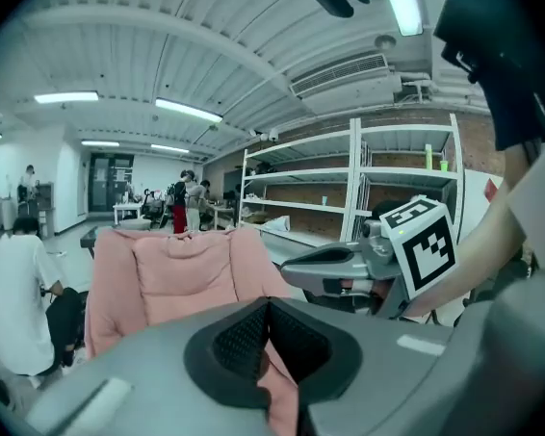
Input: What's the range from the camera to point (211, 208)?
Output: 3.7m
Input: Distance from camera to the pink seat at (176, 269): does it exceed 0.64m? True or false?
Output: false
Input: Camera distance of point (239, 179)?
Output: 3.3m
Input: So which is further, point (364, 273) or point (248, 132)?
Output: point (248, 132)
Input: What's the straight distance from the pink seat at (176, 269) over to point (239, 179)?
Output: 3.0m
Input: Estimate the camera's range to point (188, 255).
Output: 0.5m
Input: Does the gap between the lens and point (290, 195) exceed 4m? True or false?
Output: false
